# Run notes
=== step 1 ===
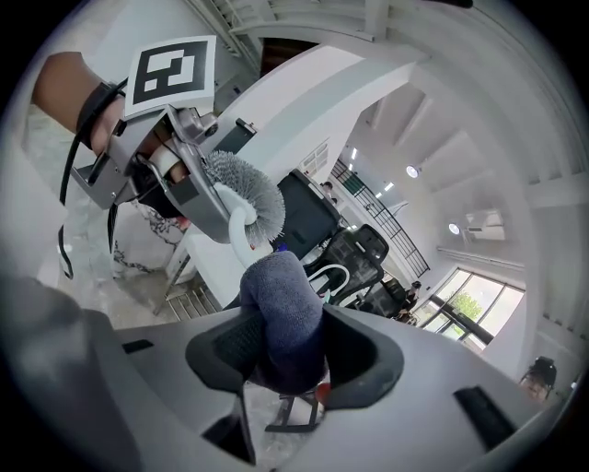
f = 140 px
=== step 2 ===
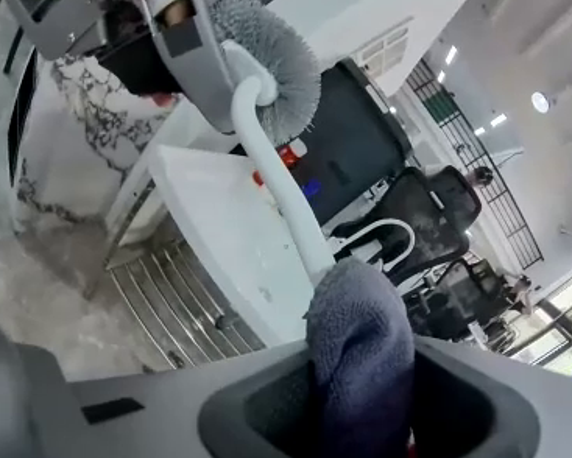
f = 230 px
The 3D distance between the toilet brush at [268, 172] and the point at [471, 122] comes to 5.754 metres.
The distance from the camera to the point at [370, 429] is 0.070 metres.
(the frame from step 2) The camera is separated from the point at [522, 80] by 2.597 metres.
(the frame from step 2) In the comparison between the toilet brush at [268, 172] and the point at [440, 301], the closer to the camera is the toilet brush at [268, 172].
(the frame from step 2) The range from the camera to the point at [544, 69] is 2.110 metres.
